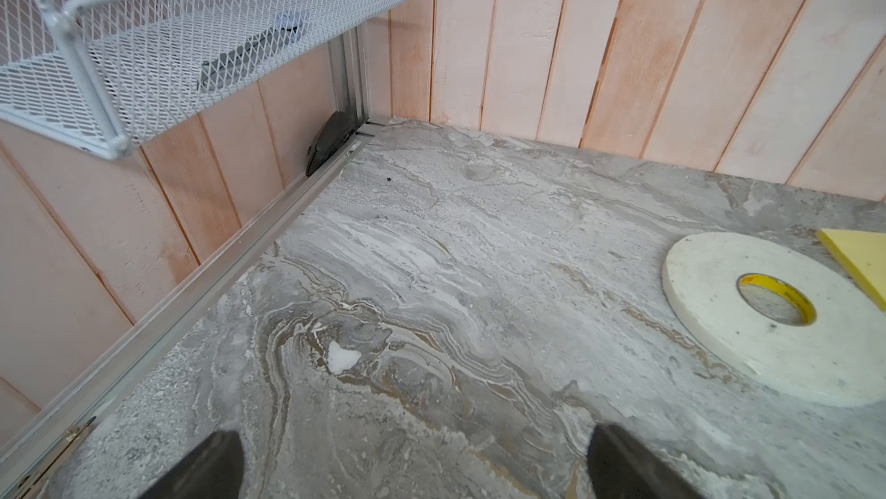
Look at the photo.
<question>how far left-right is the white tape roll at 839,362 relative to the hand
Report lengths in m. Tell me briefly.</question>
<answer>0.241 m to the right.</answer>
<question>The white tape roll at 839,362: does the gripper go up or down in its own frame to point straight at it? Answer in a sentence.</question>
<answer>Shift down.</answer>
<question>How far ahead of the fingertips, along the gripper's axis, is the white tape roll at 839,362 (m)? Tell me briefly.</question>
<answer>0.092 m or so.</answer>
